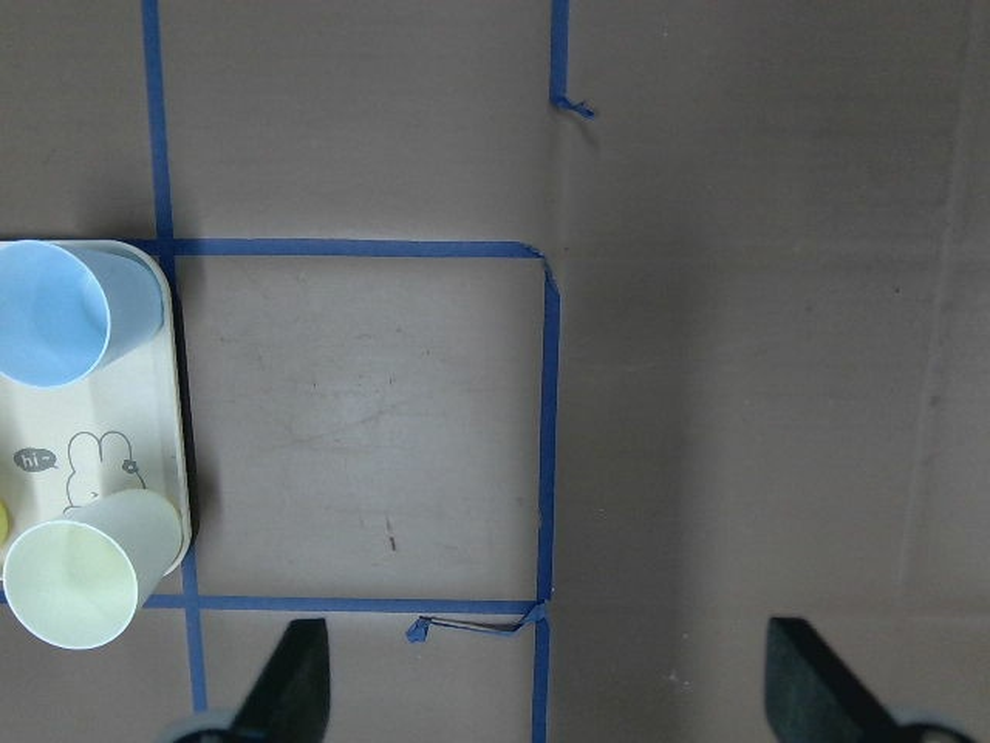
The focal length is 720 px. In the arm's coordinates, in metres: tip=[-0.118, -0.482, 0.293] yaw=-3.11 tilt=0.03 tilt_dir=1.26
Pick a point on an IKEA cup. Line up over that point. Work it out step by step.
IKEA cup: pixel (81, 305)
Where the gripper would land: (526, 397)
Gap right in the picture ≈ -0.276 m
Gap up in the picture ≈ 0.066 m
Picture right, in the arm's axes = (cos(yaw), sin(yaw)) = (cos(-3.11), sin(-3.11)) = (-1.000, -0.032)
Picture up, in the arm's axes = (-sin(yaw), cos(yaw)) = (0.032, -1.000)
Move = gap right × picture right + gap up × picture up = -0.276 × (-1.000, -0.032) + 0.066 × (0.032, -1.000) = (0.278, -0.057) m
New position = tip + move = (-0.118, -0.482) + (0.278, -0.057) = (0.160, -0.539) m
Length of the move = √(0.278² + (-0.057)²) = 0.284 m
Lined up to begin with (within 0.02 m)? 0.284 ≥ 0.02, so no
